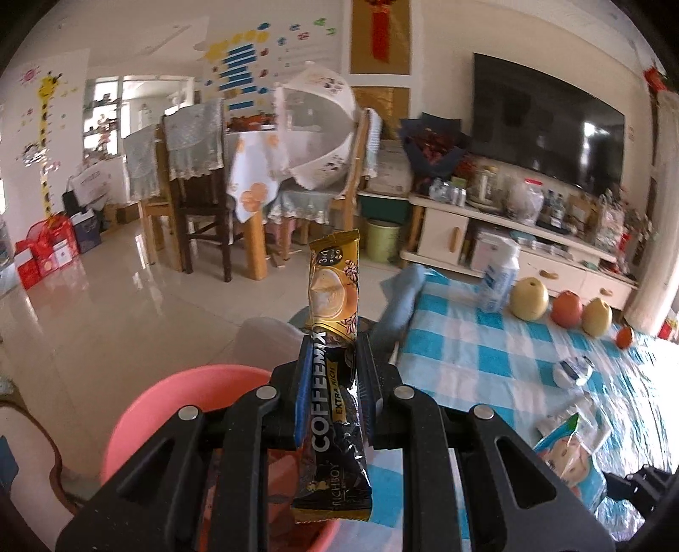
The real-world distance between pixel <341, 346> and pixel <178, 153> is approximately 131.6 centimetres.
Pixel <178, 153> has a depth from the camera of 98.3 centimetres.
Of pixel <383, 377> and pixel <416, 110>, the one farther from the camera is pixel <416, 110>.
